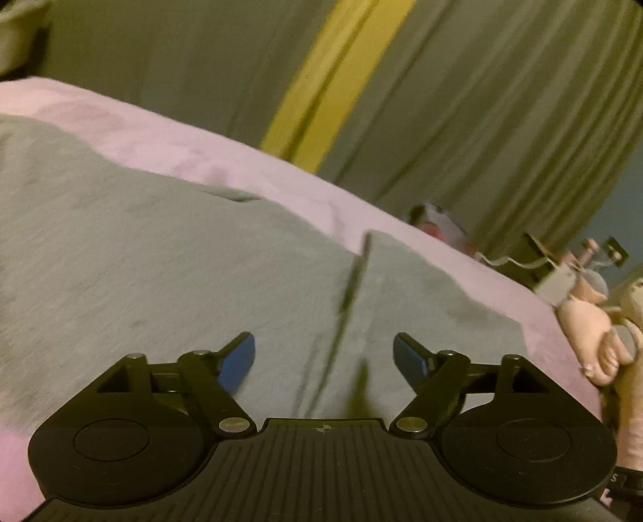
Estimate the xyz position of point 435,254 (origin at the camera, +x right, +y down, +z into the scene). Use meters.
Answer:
(0.172, -0.020, 0.454)

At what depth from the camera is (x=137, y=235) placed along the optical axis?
0.613 feet

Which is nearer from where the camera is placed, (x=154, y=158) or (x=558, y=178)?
(x=154, y=158)

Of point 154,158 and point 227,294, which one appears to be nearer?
point 227,294

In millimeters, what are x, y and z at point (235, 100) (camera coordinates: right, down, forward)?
(-307, -566, 871)

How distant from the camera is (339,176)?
1082 millimetres

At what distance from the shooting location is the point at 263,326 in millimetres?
176

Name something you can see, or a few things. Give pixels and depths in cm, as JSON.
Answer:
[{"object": "yellow strip", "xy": [333, 85], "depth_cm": 86.4}, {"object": "pink blanket", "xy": [169, 141], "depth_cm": 32.7}]

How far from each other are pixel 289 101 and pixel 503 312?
880 millimetres

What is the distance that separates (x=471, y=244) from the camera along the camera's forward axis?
1.267 metres

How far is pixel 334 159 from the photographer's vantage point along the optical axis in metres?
1.021

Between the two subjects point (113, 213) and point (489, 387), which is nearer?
point (489, 387)

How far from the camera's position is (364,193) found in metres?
1.143

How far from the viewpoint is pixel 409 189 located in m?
1.145

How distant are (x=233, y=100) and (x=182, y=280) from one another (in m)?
0.922

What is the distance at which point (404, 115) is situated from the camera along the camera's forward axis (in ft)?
3.084

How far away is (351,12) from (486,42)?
0.496 meters

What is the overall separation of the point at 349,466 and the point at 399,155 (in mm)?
1130
